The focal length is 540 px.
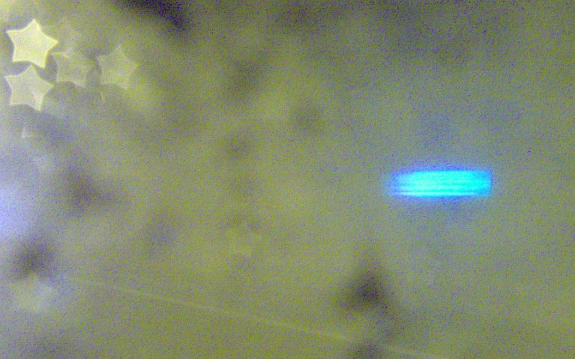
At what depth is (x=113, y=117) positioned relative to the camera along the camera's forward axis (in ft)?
35.5

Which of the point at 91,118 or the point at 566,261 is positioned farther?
the point at 91,118

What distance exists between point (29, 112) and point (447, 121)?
416 inches

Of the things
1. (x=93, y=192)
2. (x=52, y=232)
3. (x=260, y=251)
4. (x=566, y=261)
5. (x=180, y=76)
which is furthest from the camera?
(x=52, y=232)

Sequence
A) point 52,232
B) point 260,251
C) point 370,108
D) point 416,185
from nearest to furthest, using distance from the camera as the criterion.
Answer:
point 416,185 < point 370,108 < point 260,251 < point 52,232

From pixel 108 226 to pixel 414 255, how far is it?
680 centimetres

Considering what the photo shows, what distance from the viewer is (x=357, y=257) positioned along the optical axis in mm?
6941

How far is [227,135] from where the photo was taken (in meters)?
8.74

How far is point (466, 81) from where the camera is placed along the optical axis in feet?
20.3

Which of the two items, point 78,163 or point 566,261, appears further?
point 78,163

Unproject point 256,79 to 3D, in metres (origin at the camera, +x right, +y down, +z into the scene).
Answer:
(-0.47, -1.47, 8.22)

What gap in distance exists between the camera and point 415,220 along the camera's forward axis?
257 inches

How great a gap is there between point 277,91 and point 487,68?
308cm

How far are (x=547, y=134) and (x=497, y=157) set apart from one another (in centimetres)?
56

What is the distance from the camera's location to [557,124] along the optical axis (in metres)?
5.60

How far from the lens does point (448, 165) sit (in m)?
6.37

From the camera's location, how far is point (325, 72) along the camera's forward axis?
7.42 m

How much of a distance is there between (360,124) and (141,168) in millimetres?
4855

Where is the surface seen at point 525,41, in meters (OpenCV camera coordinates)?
(2.49, -1.41, 5.75)

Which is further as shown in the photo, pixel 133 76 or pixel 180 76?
pixel 133 76

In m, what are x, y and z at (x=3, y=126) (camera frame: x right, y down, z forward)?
(-7.44, -1.35, 14.10)

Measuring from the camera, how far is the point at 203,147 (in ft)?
29.9

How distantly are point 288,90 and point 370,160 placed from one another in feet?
5.47
